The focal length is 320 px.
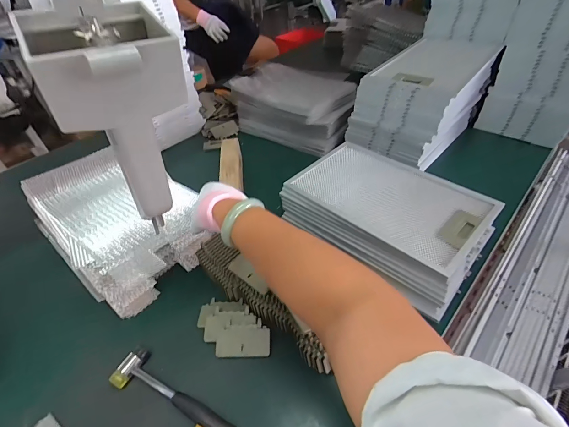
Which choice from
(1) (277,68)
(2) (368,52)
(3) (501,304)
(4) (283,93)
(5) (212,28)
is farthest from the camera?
(5) (212,28)

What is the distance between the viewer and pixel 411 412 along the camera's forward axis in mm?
203

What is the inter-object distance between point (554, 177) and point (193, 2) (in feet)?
5.320

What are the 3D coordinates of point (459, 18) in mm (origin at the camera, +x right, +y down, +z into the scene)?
(445, -496, 807)

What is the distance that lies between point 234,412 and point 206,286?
222 millimetres

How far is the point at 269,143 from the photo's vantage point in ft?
3.390

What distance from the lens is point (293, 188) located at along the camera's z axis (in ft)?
2.043

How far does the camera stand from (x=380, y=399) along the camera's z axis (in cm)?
21.9

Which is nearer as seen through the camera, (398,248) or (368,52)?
(398,248)

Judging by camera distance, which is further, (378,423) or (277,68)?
(277,68)

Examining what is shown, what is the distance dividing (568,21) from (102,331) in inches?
43.47

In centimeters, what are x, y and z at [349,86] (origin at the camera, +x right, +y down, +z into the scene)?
(17.7, -34.5, 86.1)

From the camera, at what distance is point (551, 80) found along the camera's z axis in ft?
2.288

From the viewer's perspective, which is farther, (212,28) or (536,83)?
(212,28)

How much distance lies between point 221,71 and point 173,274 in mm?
1555

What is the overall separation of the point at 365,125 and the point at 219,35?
3.220ft

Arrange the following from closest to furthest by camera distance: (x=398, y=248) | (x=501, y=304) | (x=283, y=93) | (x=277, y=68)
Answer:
1. (x=398, y=248)
2. (x=501, y=304)
3. (x=283, y=93)
4. (x=277, y=68)

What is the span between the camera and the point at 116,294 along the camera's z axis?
52.8 cm

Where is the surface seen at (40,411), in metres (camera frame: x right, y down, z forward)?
(-0.356, 0.288, 0.463)

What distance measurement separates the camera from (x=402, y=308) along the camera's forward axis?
303 millimetres

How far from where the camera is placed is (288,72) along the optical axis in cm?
102.7

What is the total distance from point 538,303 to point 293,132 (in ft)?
2.328

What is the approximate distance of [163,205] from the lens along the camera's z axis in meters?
0.208
